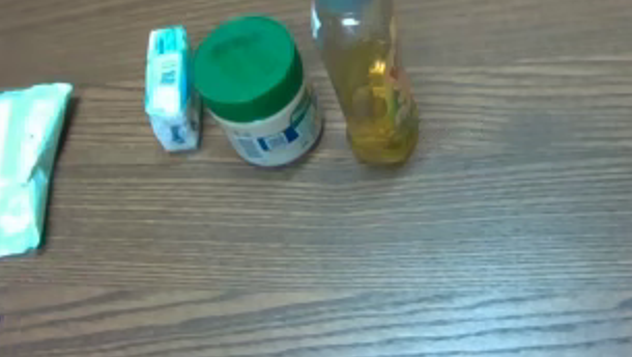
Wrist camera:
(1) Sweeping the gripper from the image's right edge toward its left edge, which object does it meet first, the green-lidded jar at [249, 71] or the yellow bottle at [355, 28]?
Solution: the yellow bottle
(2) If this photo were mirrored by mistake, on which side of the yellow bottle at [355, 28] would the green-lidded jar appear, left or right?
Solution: right
